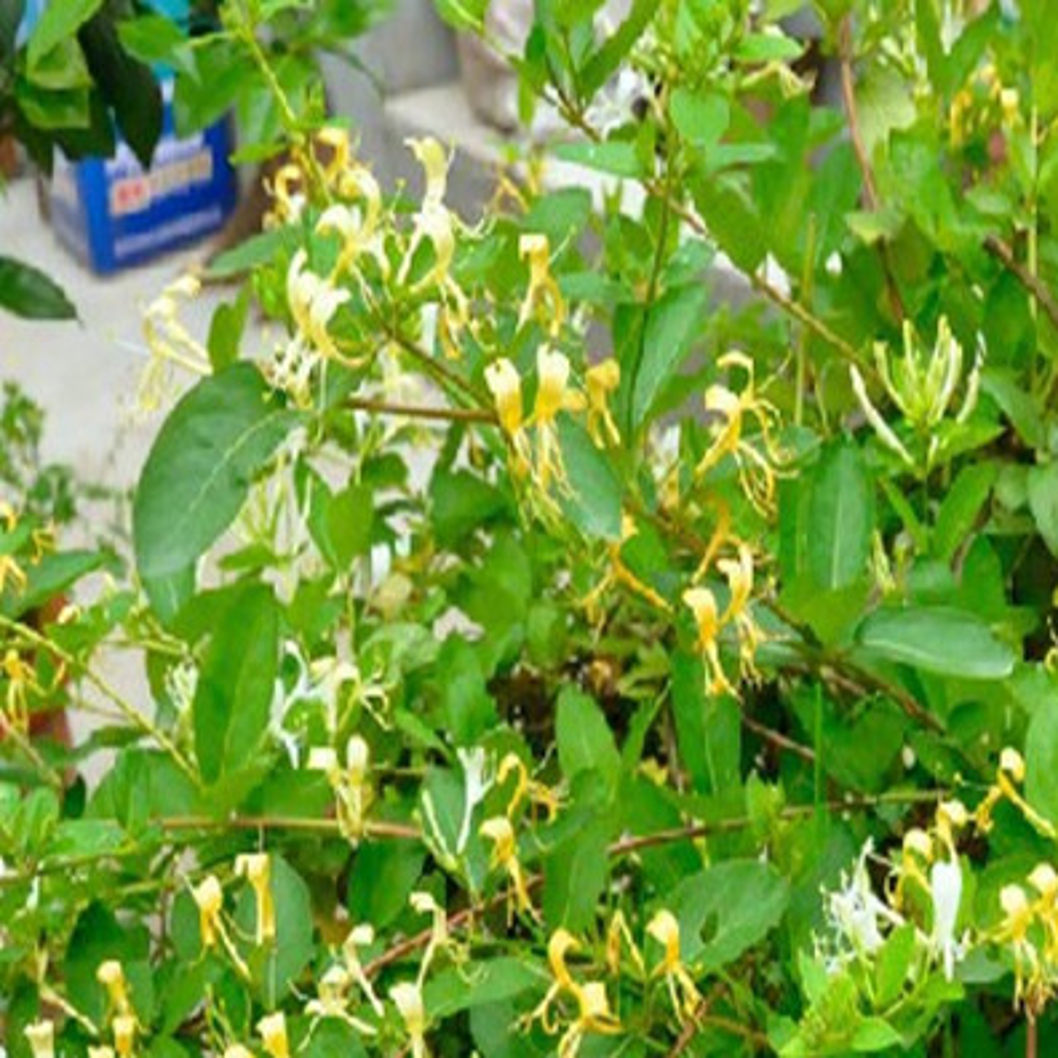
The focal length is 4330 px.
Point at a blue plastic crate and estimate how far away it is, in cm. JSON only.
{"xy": [145, 196], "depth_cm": 327.0}
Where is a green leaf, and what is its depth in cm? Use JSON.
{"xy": [201, 471], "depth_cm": 125.2}
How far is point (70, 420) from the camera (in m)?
3.047
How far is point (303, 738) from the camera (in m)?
1.365
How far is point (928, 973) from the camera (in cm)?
120.6
